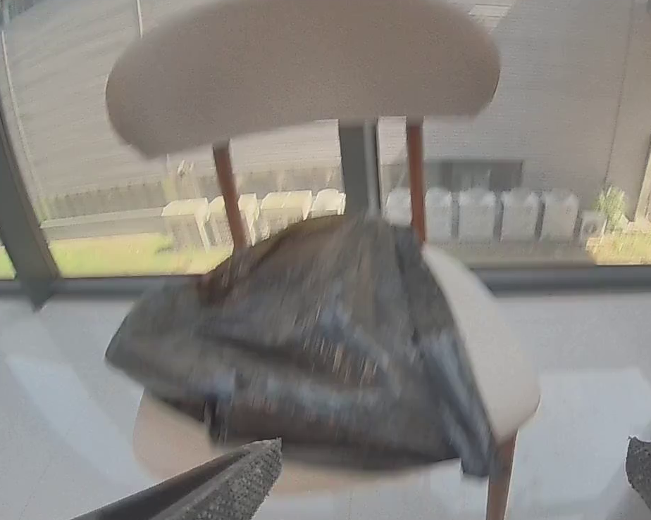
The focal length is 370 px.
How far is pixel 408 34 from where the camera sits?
1.297ft

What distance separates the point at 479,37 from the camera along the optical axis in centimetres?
37.0

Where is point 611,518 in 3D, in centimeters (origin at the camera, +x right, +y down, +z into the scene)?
(48.1, 48.6, 43.6)

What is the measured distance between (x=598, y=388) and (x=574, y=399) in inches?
3.17

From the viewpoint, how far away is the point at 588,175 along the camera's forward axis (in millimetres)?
890

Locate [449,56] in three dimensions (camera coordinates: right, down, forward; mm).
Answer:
(136, -248, 391)

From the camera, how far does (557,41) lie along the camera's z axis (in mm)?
743

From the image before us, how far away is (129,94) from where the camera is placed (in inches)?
16.35

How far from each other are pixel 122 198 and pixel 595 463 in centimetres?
159.7

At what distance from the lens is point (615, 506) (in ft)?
1.48

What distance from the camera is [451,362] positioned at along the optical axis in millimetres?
292

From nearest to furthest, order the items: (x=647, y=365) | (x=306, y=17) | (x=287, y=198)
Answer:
(x=306, y=17) < (x=647, y=365) < (x=287, y=198)

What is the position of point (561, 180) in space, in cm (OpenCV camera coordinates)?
(68.3, -24.8, 92.1)

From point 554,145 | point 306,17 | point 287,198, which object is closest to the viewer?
point 306,17

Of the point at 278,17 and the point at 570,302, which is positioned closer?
the point at 278,17

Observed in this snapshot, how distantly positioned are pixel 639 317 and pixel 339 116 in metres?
1.04

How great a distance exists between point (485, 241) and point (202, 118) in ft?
3.00

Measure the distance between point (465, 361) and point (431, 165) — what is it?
2.665 ft

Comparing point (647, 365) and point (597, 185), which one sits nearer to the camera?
point (647, 365)

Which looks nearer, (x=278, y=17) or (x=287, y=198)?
(x=278, y=17)

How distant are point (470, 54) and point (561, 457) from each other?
0.75m

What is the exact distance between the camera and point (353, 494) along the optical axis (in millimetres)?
646

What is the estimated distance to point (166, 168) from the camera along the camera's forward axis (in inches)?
47.24
